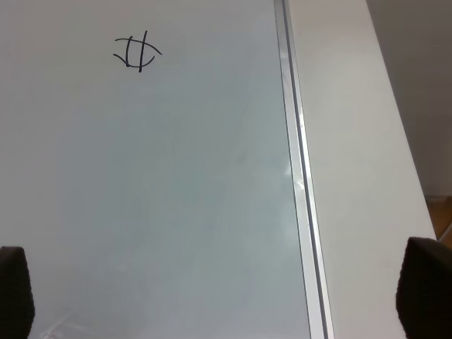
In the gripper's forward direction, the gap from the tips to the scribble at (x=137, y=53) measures 44 centimetres.
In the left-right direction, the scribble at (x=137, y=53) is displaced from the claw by 7 centimetres left.
